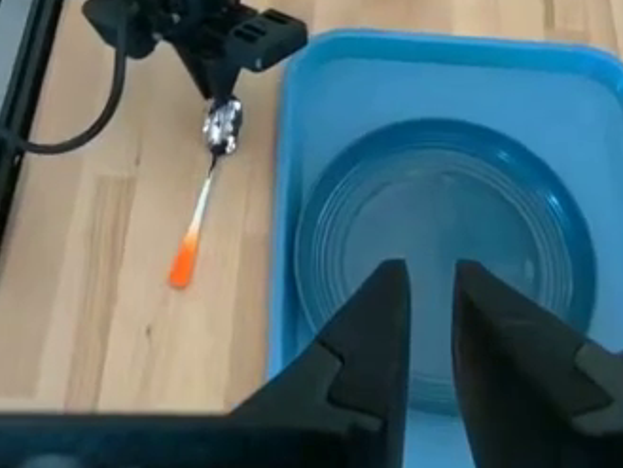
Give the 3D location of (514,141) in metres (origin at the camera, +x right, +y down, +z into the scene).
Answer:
(0.181, -0.083, 0.533)

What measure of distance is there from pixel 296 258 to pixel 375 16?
269mm

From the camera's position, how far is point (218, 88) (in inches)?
19.72

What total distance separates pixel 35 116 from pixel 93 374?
231 millimetres

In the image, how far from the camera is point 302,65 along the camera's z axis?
0.554 metres

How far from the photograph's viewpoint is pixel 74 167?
530 mm

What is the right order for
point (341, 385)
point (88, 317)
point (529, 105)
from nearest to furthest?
point (341, 385) < point (88, 317) < point (529, 105)

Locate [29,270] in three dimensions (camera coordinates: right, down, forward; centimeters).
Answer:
(-22.1, 2.8, 50.1)

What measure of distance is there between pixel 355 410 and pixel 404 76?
1.783 ft

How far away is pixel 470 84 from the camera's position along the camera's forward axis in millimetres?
575

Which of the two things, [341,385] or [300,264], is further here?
[300,264]

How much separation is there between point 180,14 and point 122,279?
21.1cm

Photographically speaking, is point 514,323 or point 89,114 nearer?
point 514,323

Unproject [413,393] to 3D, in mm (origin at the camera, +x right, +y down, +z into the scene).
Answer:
(78, 119, 467)

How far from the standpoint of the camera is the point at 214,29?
1.467 ft

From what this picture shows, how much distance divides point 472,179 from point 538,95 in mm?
120

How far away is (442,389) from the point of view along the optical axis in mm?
468

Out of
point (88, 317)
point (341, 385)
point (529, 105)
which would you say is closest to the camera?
point (341, 385)

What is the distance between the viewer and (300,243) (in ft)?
1.639

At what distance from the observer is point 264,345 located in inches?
19.35

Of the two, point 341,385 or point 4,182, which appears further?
point 4,182

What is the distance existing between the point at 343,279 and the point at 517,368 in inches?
17.08

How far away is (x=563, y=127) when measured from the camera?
56.5 cm
